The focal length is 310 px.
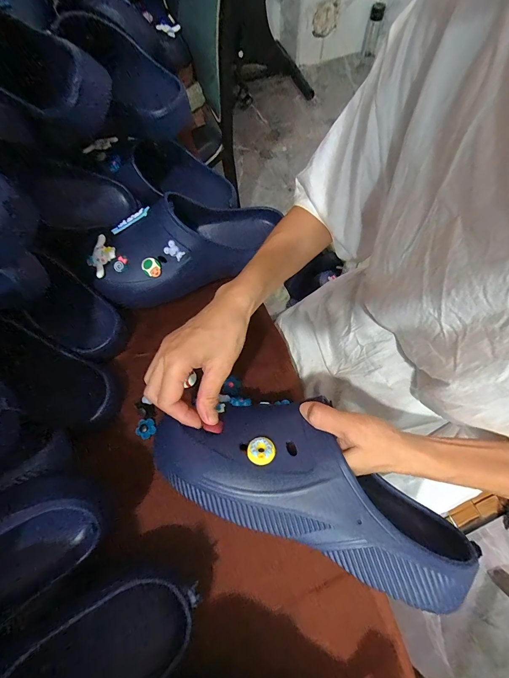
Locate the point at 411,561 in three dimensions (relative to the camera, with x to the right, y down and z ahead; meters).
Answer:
(0.118, 0.168, 0.233)

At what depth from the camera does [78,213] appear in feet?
1.516

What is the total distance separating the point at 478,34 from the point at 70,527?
0.485 meters

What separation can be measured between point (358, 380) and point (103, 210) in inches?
18.19

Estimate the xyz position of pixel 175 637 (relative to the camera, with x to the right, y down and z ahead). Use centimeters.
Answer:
(-7.0, 26.6, 27.5)

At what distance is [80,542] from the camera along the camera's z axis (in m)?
0.289

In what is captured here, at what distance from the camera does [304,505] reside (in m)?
0.249

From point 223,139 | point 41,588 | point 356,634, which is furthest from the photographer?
point 223,139

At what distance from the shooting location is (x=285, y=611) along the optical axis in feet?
1.057

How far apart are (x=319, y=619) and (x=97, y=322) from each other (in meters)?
0.436

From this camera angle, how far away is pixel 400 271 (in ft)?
0.972

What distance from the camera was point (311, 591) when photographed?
0.334 metres

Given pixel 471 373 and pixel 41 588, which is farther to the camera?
pixel 41 588

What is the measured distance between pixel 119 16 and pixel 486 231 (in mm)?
761

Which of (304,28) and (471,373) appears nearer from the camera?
(471,373)

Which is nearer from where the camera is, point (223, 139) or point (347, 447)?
point (347, 447)

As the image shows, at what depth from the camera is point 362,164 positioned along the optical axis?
0.297 m

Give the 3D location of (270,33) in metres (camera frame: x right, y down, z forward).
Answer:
(0.075, -1.455, 1.472)

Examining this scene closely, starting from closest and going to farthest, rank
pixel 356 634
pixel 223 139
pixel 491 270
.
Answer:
pixel 491 270 → pixel 356 634 → pixel 223 139

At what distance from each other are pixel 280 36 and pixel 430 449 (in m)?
2.172

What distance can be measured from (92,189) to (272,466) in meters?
0.476

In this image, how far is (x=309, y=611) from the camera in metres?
0.323

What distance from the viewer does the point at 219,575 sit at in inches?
13.38
